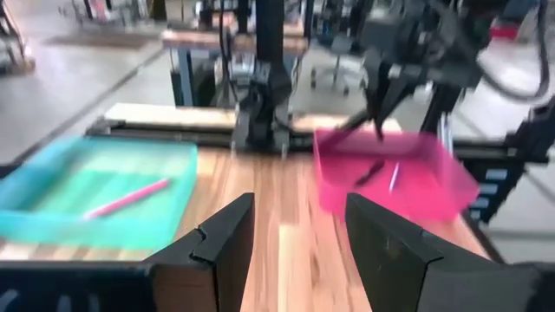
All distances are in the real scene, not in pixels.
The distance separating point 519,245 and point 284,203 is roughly 169 centimetres.
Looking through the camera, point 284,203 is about 49 centimetres away.
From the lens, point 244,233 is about 8 centimetres away.
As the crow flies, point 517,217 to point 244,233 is 220 centimetres.
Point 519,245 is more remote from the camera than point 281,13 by 101 centimetres.
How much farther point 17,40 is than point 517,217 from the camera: 215 centimetres.
